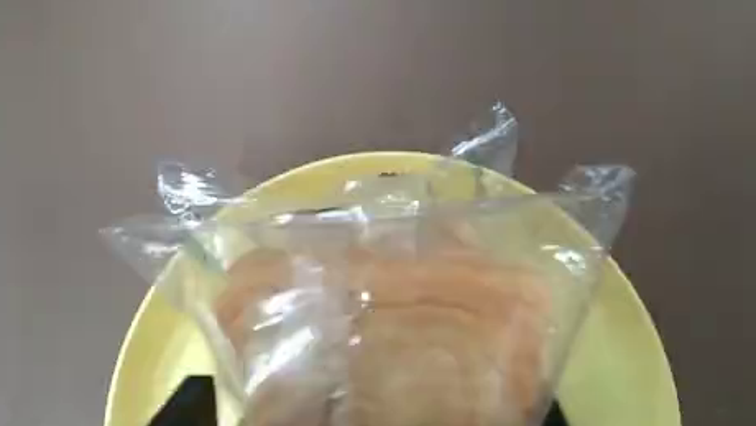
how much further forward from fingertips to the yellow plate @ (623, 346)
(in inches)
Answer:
2.4 inches along the approach axis.
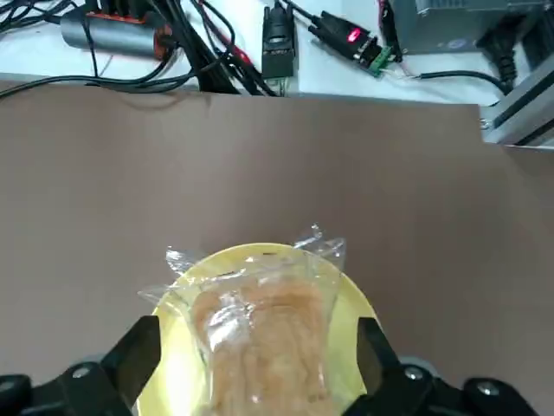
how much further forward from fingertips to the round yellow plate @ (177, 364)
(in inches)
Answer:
3.7 inches along the approach axis.
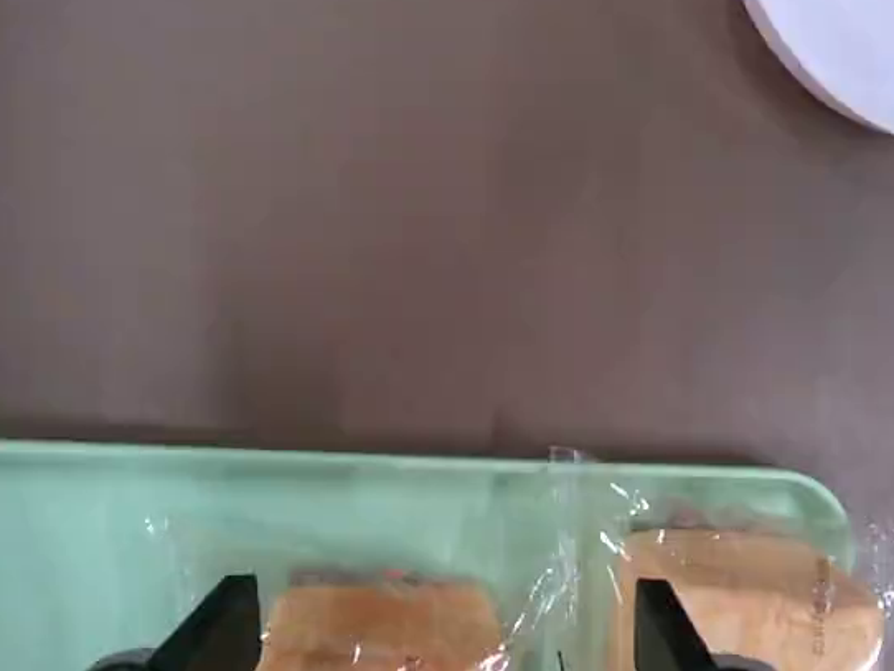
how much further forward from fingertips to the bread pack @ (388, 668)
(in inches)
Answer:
0.6 inches along the approach axis.
